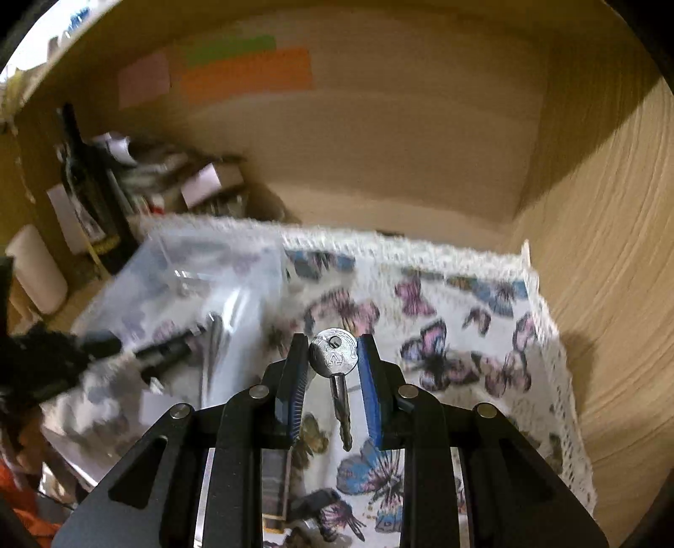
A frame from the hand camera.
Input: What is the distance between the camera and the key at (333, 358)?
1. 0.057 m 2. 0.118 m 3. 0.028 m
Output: 2.
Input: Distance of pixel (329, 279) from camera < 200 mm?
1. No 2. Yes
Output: 1.
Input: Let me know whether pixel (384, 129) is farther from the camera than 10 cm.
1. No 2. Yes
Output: 2.
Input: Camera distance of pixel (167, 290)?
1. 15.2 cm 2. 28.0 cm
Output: 2.
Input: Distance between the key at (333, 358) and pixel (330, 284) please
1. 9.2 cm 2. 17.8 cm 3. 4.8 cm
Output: 2.
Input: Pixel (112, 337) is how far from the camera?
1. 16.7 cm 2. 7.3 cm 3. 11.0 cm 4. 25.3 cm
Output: 1.
